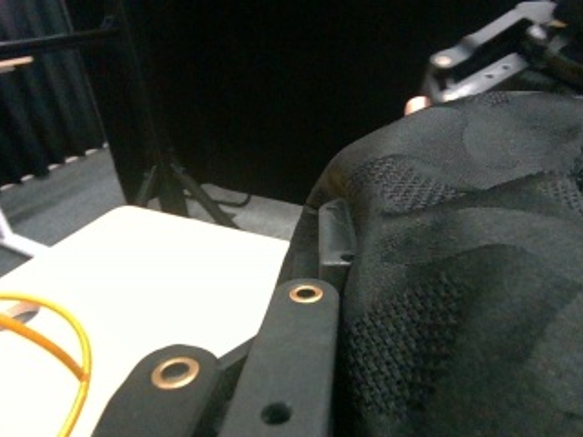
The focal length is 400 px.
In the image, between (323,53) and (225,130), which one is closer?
(323,53)

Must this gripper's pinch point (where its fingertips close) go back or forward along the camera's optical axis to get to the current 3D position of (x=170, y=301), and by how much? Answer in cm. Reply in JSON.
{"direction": "forward", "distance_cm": 37.6}

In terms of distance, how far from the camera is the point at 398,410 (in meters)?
0.06

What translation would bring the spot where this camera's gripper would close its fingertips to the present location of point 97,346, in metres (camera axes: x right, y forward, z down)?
(-0.223, 0.322, 0.129)

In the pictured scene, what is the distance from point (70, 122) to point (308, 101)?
160.1cm

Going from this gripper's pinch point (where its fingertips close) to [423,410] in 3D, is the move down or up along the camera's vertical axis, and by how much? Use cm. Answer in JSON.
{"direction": "down", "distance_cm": 2.2}

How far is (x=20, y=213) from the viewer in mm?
1957

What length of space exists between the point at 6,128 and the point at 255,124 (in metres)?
1.35

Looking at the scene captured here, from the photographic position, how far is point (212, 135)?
1713 mm

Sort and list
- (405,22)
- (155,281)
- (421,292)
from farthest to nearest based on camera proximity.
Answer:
(405,22), (155,281), (421,292)

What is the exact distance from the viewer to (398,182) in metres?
0.09

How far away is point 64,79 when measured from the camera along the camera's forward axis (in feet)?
7.37

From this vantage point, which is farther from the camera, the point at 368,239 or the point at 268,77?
the point at 268,77

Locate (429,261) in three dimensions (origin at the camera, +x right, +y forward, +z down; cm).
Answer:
(2.5, 7.0, 0.8)

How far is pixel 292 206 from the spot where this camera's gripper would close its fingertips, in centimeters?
181.5

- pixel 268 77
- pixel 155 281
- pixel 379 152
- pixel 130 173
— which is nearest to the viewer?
pixel 379 152

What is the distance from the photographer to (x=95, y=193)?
2.11 meters

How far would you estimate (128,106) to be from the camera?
1.48 meters

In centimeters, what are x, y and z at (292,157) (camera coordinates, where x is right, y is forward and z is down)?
(0.8, 162.0, -24.9)

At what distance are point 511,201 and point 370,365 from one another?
0.131 ft

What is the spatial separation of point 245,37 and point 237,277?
1.14 meters

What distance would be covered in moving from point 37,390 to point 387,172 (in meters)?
0.44

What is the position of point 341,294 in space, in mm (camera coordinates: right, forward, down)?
(11, 85, 16)

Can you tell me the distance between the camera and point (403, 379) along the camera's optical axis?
62 millimetres

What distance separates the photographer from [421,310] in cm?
6.6

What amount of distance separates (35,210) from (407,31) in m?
1.85

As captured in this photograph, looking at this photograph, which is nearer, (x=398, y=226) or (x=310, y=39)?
(x=398, y=226)
